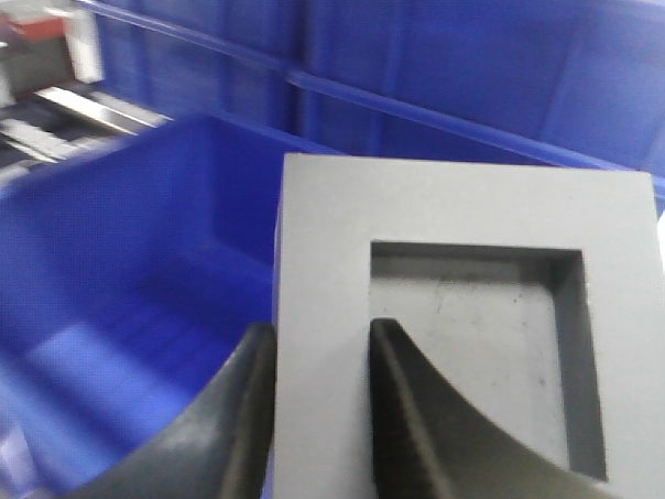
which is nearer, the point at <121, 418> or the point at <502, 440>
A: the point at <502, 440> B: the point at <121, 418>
A: the point at <502, 440>
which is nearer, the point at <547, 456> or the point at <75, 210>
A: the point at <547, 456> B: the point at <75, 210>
A: the point at <547, 456>
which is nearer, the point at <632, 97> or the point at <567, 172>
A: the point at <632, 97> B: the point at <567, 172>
B: the point at <567, 172>
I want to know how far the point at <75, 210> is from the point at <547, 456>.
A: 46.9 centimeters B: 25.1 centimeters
A: 46.9 centimeters
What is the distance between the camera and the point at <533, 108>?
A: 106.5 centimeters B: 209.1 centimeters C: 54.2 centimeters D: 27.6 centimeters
C: 54.2 centimeters
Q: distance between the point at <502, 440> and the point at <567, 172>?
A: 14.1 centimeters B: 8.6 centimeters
B: 8.6 centimeters
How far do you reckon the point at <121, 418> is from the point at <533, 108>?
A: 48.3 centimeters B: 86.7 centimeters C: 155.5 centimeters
A: 48.3 centimeters
